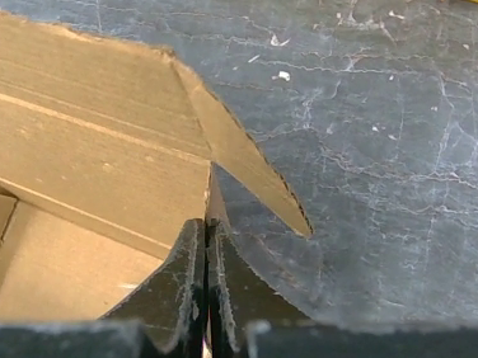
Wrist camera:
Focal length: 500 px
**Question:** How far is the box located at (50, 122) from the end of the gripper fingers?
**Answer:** The fingertips are 7.3 centimetres from the box located at (50, 122).

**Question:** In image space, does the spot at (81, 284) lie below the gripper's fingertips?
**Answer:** Yes.

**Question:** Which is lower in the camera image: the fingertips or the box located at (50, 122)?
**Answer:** The fingertips are lower in the camera image.

